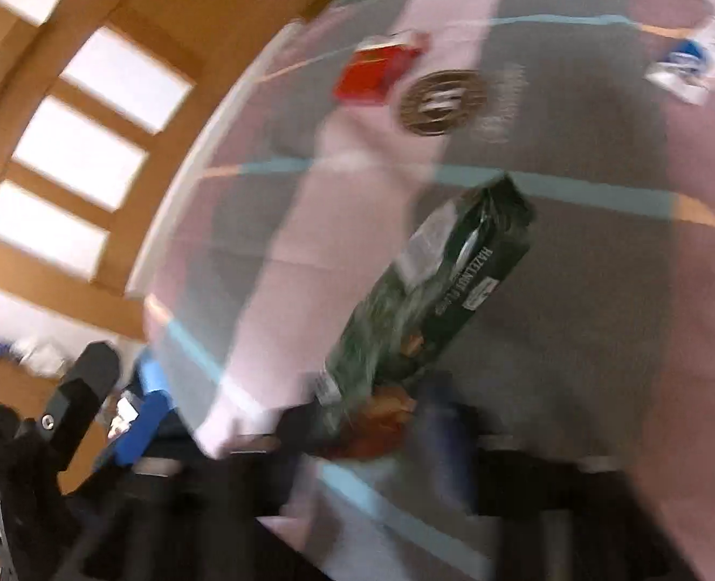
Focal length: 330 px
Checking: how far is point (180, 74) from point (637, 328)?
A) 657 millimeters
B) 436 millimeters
A

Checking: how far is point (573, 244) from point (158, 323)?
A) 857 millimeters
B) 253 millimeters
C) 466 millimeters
C

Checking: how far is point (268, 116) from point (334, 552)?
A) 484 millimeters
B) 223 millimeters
A

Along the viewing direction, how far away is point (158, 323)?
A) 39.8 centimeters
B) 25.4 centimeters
A

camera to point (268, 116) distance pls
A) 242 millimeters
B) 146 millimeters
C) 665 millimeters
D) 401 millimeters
D

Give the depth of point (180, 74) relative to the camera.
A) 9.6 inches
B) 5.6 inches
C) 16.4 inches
C

